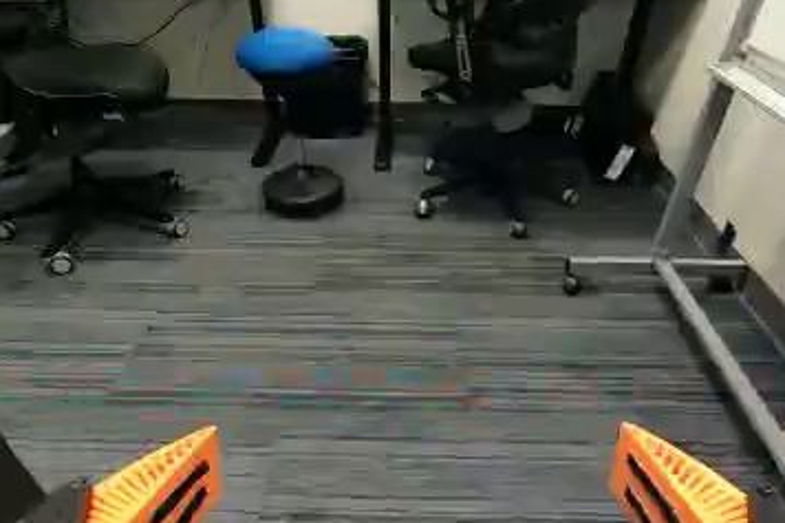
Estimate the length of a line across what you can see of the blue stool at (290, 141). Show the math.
True span ≈ 60.6 cm
Opposite edges: (286, 27), (293, 214)
Apparent span = √((293 - 286)² + (214 - 27)²) = 187 px
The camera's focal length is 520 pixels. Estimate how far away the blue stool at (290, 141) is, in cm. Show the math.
Distance from the camera = focal length · true span / apparent span = 520 · 60.6 / 187 = 168.5 cm
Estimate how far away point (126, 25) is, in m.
2.460
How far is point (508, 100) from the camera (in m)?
1.821
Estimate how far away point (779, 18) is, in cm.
105.8
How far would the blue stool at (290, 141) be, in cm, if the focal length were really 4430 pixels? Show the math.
Distance from the camera = focal length · true span / apparent span = 4430 · 60.6 / 187 = 1435.6 cm
